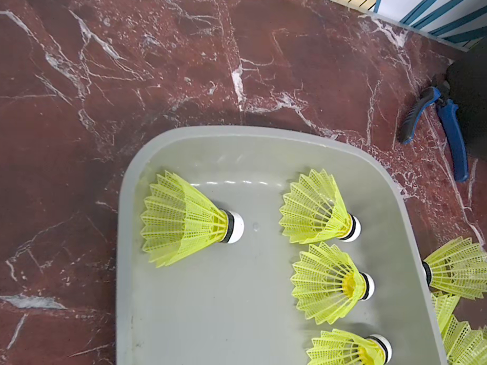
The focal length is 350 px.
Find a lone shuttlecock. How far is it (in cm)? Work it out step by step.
Pixel: (184, 221)
Opposite edges: (157, 267), (205, 195)
Span in pixels = √((205 − 157)² + (267 − 195)²) = 87 px
Real span ≈ 5.9 cm
Depth = focal length × real span ÷ span in pixels = 350 × 5.9 ÷ 87 = 23.7 cm
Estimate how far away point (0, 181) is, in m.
0.253
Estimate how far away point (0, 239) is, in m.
0.243
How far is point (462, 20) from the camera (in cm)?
58.4
